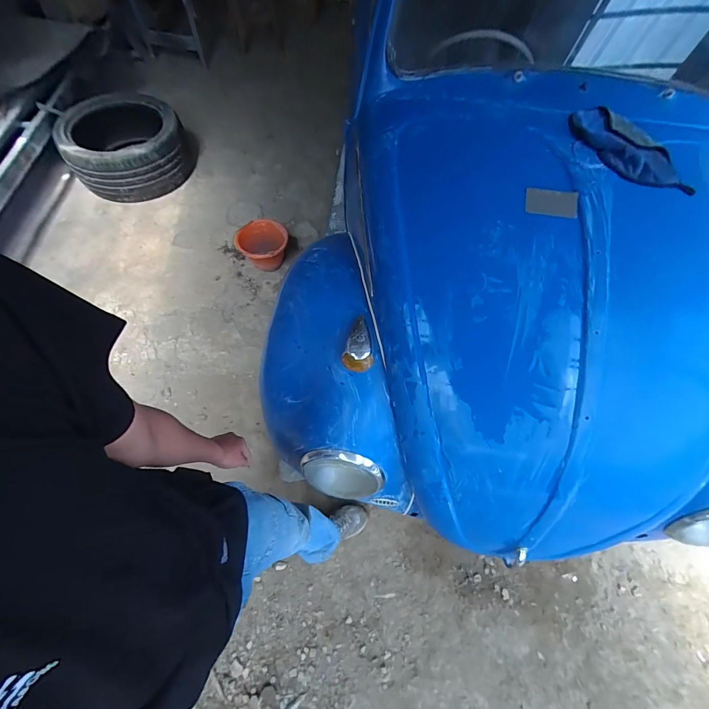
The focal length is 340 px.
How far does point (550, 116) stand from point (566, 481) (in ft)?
2.816

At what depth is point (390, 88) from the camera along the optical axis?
91.8cm

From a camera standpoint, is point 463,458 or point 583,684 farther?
point 583,684

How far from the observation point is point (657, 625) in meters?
1.203

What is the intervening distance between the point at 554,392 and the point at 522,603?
965 mm

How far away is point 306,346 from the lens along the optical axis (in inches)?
34.46

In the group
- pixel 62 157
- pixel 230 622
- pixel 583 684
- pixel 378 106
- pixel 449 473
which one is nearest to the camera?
pixel 230 622

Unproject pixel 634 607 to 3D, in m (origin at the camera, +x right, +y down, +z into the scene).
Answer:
(1.004, 0.906, 1.222)

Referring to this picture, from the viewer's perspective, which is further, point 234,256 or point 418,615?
point 234,256

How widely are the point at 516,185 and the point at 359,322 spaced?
481 millimetres

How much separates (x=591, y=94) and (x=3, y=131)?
99.08 inches

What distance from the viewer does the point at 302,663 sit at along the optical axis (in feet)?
3.710

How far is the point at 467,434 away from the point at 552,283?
377 mm

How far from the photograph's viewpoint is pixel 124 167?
1.710m

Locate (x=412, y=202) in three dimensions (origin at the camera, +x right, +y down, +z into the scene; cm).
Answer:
(14.3, -37.9, 84.9)

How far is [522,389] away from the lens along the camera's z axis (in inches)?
28.38

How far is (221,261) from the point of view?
5.793ft

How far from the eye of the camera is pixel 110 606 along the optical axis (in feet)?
0.774

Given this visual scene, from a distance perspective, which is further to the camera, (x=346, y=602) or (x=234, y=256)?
(x=234, y=256)

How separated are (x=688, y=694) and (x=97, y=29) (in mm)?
3905

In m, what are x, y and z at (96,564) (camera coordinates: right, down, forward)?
(-0.171, 0.139, 0.226)

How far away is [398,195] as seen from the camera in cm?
85.9

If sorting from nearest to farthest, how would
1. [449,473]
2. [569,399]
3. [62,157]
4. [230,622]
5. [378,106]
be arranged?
[230,622] → [569,399] → [449,473] → [378,106] → [62,157]
